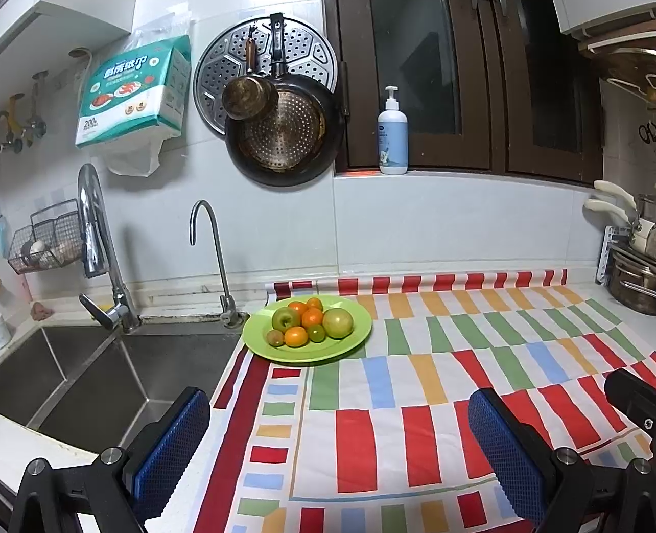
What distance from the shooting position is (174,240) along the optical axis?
2.169 ft

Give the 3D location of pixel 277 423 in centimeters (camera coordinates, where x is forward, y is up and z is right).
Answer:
(33.7, -18.5, -6.2)

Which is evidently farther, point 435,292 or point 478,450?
point 435,292

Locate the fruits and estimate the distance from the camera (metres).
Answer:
(308, 321), 0.514 metres

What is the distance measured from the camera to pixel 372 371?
0.420m

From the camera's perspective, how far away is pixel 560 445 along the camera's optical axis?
239 millimetres

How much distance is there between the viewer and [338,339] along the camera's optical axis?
496 mm

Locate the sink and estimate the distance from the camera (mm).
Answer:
[87,383], 467 mm

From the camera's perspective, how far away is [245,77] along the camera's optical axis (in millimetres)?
455

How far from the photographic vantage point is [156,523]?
0.194 m

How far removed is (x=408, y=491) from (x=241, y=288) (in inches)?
21.41

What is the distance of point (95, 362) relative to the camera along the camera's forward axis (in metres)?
0.505

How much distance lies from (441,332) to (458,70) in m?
0.583

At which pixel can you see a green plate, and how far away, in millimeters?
(358, 334), 490 millimeters

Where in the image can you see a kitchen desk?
(615,321)

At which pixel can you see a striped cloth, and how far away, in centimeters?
(424,403), 34.8 centimeters

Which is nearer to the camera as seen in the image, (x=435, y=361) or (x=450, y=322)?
(x=435, y=361)

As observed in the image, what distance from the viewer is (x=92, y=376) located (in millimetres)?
484

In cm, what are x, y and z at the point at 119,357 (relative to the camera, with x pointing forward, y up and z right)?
(57.9, -19.2, -47.9)

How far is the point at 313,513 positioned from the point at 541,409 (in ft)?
0.987

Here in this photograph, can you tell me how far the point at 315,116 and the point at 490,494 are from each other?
0.608m

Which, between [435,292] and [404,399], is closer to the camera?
[404,399]
